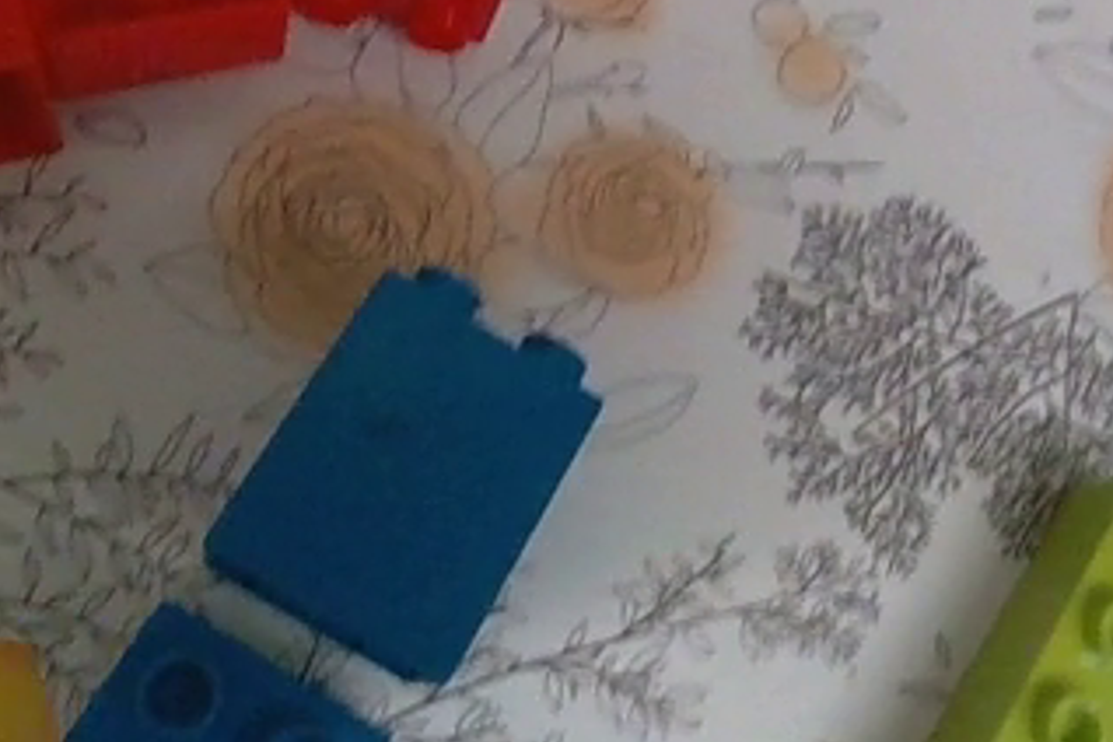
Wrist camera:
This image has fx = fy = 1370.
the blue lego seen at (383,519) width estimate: 3.1 centimeters
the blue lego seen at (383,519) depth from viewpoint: 15.6 centimeters
